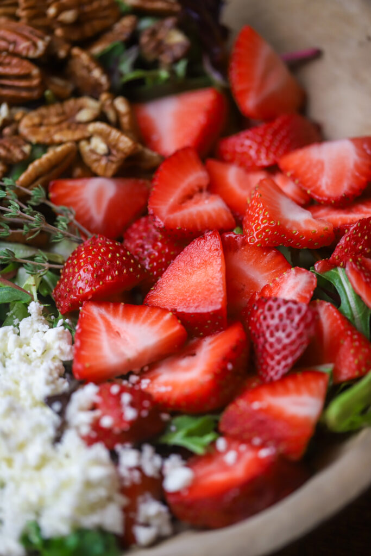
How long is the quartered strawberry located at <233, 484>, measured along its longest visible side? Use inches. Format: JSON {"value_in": 1.4}
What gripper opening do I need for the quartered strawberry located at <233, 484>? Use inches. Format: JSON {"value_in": 0.9}
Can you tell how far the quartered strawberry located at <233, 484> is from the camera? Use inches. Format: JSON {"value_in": 7.6}
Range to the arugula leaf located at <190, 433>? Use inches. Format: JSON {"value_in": 8.1}
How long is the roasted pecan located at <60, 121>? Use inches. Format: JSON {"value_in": 1.2}
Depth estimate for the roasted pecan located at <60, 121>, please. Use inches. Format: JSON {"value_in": 11.0}
